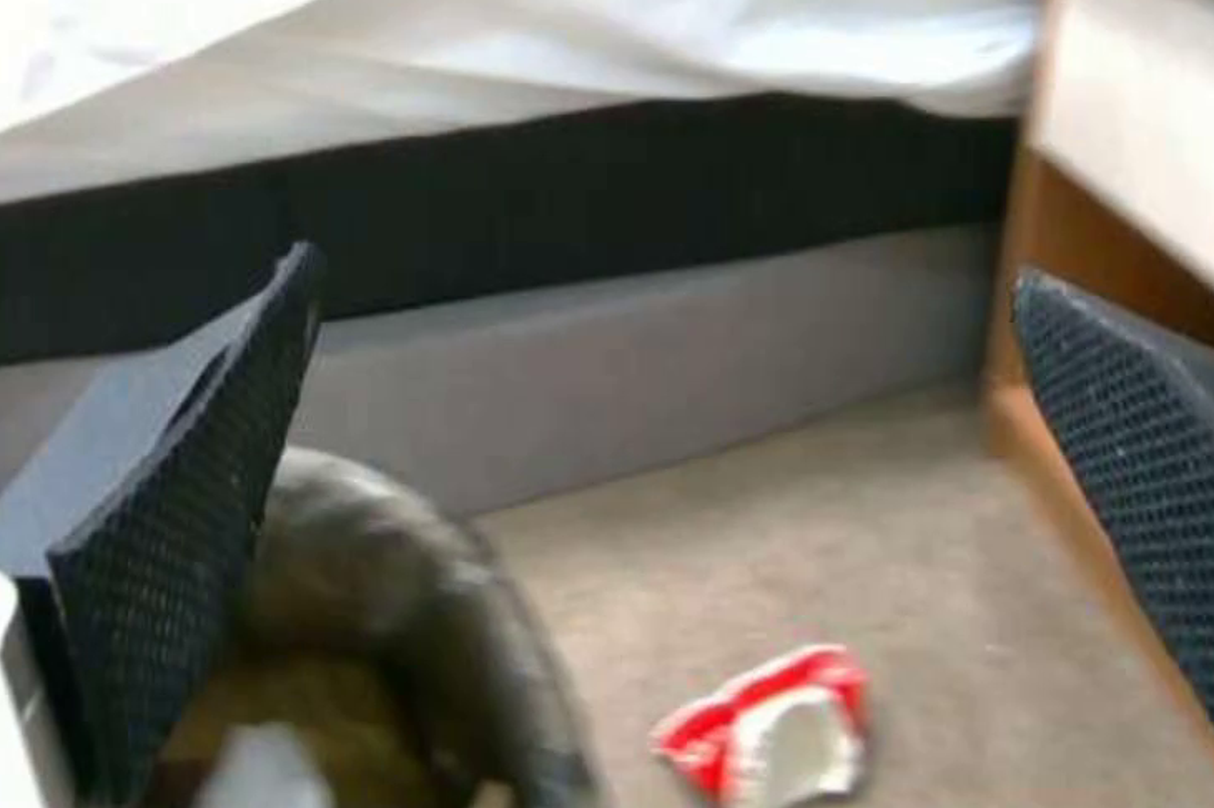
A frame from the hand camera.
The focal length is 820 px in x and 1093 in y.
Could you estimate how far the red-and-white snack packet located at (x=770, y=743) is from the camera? 605 mm, roughly.
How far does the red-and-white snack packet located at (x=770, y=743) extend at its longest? Approximately 143 mm.
